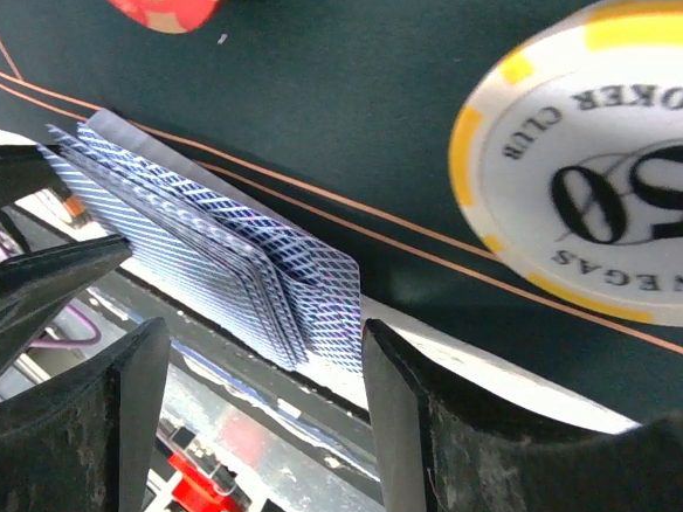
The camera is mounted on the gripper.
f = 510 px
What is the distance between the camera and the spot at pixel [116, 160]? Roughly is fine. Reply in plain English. Seen from the camera, the spot at pixel [116, 160] lies at a depth of 14 cm.
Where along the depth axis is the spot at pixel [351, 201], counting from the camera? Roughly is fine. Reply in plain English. The spot at pixel [351, 201] is at a depth of 12 cm.
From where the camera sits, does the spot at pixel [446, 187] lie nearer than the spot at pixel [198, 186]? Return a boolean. true
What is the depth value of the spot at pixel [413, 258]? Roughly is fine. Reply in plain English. The spot at pixel [413, 258] sits 12 cm from the camera.
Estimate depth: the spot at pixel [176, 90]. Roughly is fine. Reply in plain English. The spot at pixel [176, 90] is at a depth of 12 cm.
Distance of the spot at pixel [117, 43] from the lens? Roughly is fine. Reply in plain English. Judging by eye, the spot at pixel [117, 43] is 12 cm from the camera.
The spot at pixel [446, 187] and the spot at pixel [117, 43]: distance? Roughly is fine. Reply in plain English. From the spot at pixel [446, 187] to the spot at pixel [117, 43] it is 9 cm.
